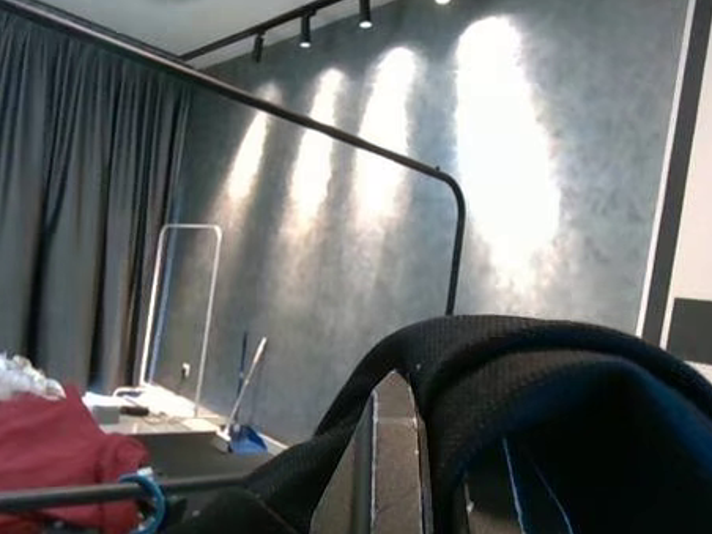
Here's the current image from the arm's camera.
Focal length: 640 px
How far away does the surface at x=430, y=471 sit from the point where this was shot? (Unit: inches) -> 2.9
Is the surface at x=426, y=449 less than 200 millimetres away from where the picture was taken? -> yes
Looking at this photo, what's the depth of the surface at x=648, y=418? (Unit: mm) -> 87
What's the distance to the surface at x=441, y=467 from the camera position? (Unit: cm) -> 7.4
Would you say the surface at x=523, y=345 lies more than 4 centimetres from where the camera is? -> yes
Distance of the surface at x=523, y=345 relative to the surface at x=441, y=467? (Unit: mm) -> 26
